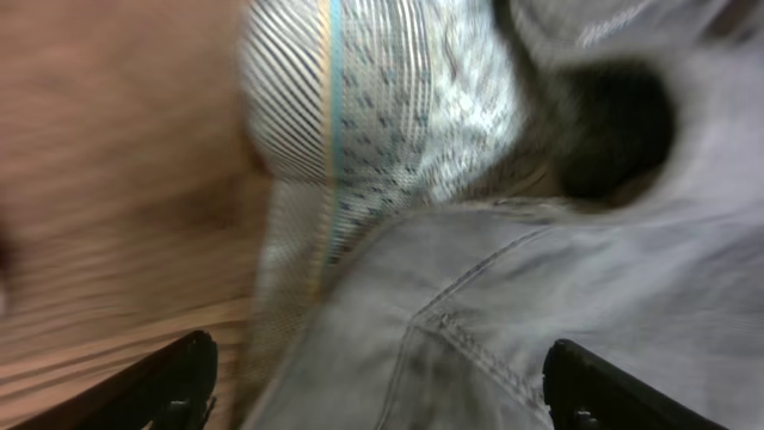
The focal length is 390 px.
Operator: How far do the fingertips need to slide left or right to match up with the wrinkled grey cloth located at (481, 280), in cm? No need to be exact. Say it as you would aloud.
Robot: Right four centimetres
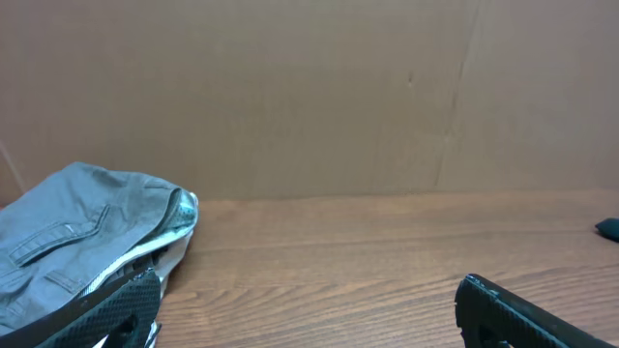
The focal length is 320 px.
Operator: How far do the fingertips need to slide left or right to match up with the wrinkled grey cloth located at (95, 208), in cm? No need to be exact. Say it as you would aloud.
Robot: Left twenty-nine centimetres
